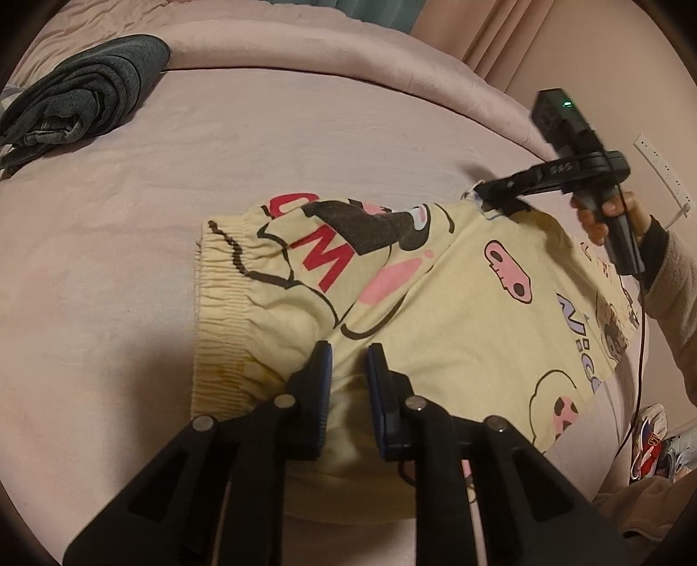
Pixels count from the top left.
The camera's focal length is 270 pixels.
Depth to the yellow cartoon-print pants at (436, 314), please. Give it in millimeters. roughly 130 mm
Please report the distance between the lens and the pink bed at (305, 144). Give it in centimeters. roughly 18.6 cm
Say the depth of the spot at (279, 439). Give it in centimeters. roughly 6.0 cm
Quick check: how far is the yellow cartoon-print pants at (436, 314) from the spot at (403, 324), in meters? roughly 0.022 m
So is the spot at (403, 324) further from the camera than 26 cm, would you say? no
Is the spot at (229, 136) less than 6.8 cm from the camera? no
